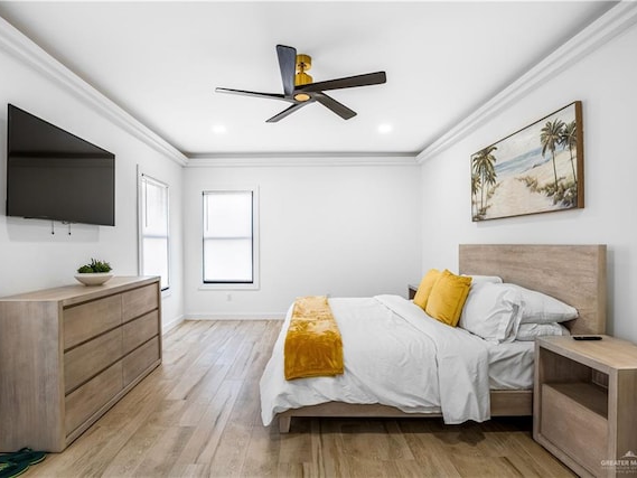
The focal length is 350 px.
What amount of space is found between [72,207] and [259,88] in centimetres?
186

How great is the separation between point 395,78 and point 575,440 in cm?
278

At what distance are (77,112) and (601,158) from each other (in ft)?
13.1

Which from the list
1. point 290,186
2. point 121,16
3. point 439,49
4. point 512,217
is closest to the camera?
point 121,16

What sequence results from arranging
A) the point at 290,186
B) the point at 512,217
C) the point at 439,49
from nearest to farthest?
the point at 439,49
the point at 512,217
the point at 290,186

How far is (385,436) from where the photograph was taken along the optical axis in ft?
7.51

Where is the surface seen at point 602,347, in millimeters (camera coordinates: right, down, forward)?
(1555, 595, 1983)

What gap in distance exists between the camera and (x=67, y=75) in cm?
265

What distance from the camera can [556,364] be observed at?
2244 mm

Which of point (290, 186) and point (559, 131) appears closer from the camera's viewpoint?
point (559, 131)

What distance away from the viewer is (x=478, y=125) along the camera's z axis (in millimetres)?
3813

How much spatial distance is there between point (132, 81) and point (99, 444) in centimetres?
277

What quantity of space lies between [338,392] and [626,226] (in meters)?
2.02

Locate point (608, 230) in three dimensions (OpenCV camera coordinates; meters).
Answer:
(1.83, -0.06, 2.29)

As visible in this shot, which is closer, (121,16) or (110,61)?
(121,16)

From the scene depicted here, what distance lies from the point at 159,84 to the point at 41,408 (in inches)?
101

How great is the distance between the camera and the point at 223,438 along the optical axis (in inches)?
87.7

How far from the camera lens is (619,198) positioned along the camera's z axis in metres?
2.22

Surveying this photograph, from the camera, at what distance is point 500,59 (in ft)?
9.03

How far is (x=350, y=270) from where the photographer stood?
5623 millimetres

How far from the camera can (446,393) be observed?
88.3 inches

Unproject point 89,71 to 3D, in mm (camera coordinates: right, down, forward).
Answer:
(-1857, -1357, 2779)
